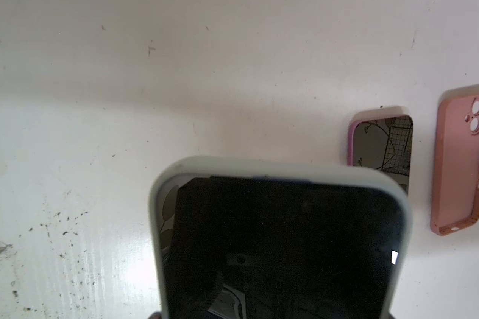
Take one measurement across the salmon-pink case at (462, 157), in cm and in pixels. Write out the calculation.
Real span ≈ 15.3 cm
Edge pixels: (456, 230), (468, 96)
Apparent span = √((468 - 456)² + (230 - 96)²) = 135 px
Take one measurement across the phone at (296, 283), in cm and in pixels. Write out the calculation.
Real span ≈ 7.8 cm
Edge pixels: (158, 283), (394, 283)
Apparent span = 394 - 158 = 236 px
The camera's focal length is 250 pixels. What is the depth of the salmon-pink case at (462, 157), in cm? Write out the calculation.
Depth = focal length × real span / apparent span = 250 × 15.3 / 135 = 28.3 cm
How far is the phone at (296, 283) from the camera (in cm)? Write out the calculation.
Depth = focal length × real span / apparent span = 250 × 7.8 / 236 = 8.3 cm
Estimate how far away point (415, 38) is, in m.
0.243
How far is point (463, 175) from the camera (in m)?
0.304
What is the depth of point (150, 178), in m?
0.192
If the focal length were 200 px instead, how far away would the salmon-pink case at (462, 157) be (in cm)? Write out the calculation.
Depth = focal length × real span / apparent span = 200 × 15.3 / 135 = 22.7 cm
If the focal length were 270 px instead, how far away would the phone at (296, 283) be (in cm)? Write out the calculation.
Depth = focal length × real span / apparent span = 270 × 7.8 / 236 = 8.9 cm
